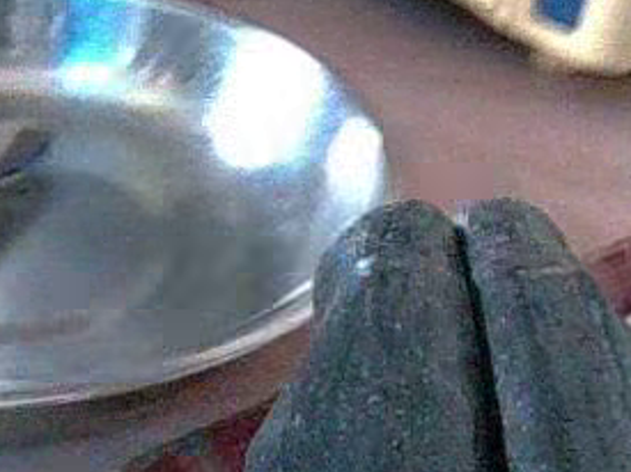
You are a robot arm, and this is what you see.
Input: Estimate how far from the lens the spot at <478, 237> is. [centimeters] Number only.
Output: 8.8
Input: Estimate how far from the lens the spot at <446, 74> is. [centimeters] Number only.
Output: 31.0
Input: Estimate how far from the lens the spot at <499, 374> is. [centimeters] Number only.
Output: 6.9
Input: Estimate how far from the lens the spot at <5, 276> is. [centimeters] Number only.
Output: 19.8
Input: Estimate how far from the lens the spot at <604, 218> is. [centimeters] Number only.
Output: 25.1
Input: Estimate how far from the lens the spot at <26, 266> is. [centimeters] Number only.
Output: 20.2
